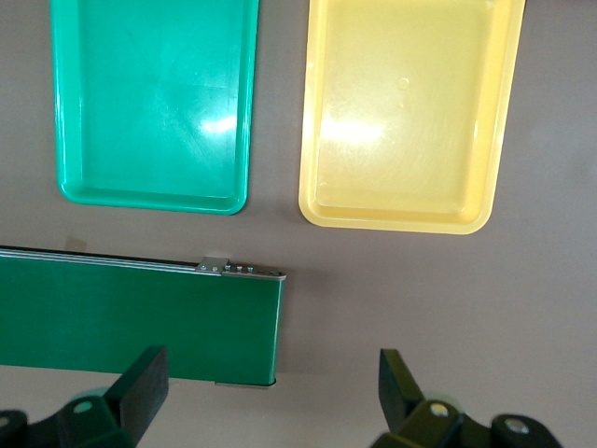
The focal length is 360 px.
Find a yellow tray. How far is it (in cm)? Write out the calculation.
Pixel: (406, 112)
Edges: (303, 107), (506, 118)
Apparent size = sqrt((506 - 303)^2 + (118 - 107)^2) = 203 px
True size ≈ 26.5 cm
Depth = focal length * true size / apparent size = 360 * 26.5 / 203 = 47.0 cm
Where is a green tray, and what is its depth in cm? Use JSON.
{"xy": [154, 98], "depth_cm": 48.2}
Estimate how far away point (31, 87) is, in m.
0.48
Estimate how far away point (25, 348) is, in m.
0.47
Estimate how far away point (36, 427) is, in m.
0.10
